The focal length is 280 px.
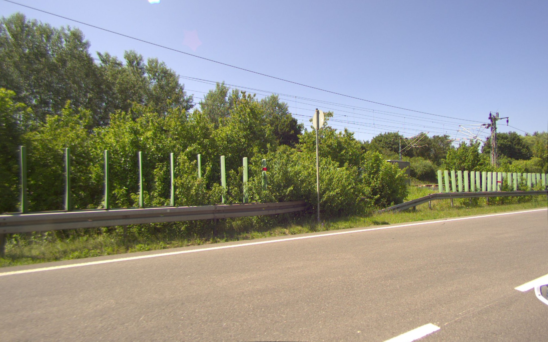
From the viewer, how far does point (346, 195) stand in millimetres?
11166

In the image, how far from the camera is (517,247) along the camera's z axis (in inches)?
234

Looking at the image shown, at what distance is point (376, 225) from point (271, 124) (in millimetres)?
5270

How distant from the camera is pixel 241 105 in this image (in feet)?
35.2

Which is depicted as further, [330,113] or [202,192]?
[330,113]

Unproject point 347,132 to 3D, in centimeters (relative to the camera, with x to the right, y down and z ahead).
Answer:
(375, -207, 1480)

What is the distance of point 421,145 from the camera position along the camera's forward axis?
64.5 meters

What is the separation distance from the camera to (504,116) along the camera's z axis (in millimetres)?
33133

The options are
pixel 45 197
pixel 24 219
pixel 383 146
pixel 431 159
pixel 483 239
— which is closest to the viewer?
pixel 24 219

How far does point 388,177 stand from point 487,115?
29.2 m

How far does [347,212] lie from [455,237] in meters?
4.25

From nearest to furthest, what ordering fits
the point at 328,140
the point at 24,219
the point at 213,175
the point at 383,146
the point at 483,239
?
the point at 24,219 < the point at 483,239 < the point at 213,175 < the point at 328,140 < the point at 383,146

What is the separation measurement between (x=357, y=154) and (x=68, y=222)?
14400mm

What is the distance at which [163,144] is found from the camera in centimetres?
886

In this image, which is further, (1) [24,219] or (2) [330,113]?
(2) [330,113]

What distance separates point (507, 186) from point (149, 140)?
22.5 meters

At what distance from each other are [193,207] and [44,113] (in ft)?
18.3

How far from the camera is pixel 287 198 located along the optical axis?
840 cm

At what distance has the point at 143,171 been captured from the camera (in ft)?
27.2

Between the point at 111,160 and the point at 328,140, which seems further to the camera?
the point at 328,140

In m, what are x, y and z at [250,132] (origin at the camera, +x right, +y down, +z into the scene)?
(-0.98, -1.51, 10.89)

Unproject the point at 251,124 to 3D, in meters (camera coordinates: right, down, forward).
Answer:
(-0.97, -1.78, 10.82)

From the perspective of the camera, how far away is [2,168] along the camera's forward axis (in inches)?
273
